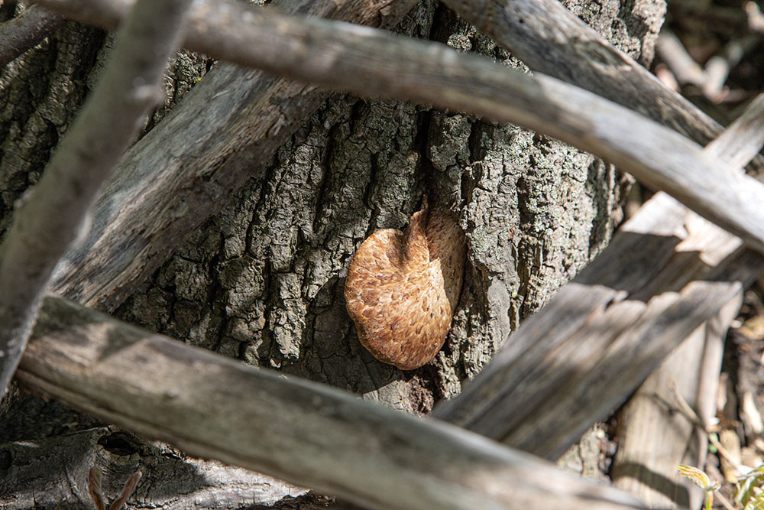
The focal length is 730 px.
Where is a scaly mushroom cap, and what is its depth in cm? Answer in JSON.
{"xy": [407, 287], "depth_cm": 64.0}
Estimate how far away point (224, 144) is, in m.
0.58
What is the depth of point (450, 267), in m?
0.67
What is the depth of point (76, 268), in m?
0.56
